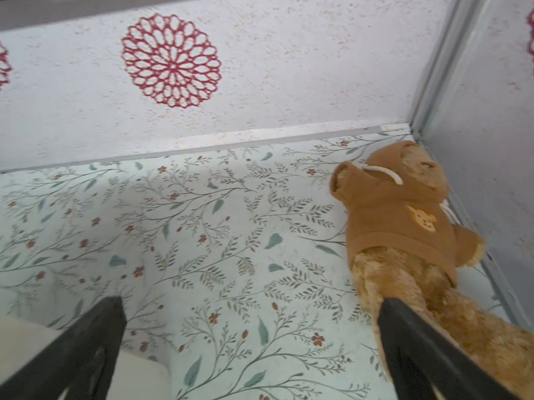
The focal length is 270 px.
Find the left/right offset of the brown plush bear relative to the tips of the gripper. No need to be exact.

17 centimetres to the right.

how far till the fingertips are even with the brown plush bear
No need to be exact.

About 16 centimetres.

